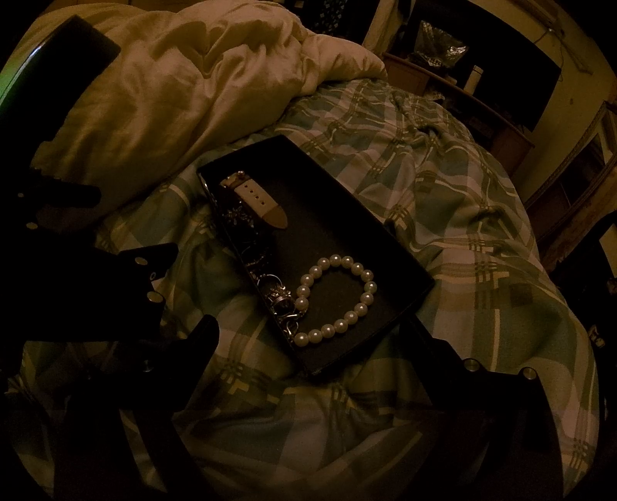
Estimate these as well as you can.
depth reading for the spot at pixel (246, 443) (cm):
10.7
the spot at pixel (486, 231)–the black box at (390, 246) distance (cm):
14.4
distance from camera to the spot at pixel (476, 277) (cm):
12.5
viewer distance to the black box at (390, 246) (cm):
15.9
